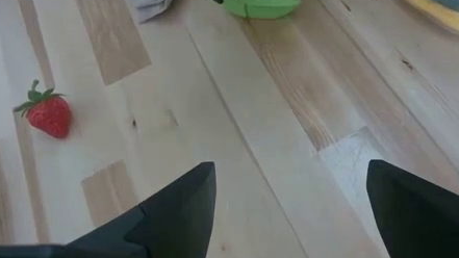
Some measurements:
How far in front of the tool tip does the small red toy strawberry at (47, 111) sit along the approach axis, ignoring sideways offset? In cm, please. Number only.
16.2
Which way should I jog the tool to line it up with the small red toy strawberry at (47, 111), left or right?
left
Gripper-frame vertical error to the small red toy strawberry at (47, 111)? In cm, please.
3.8 down
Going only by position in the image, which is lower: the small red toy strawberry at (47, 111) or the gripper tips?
the gripper tips
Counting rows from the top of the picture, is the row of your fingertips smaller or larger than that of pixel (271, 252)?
smaller
